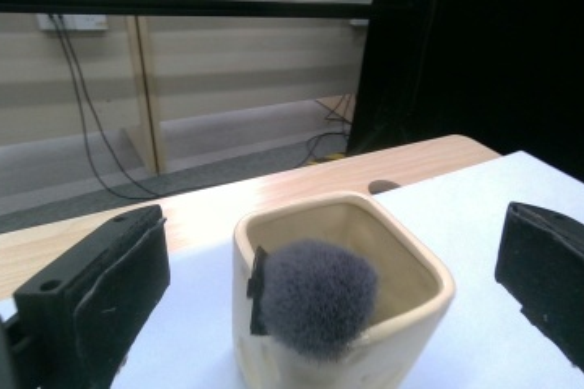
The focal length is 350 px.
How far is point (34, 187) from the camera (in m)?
1.230
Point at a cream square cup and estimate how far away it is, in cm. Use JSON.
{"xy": [341, 218], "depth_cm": 19.9}
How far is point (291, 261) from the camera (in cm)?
9.6
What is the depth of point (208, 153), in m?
1.640
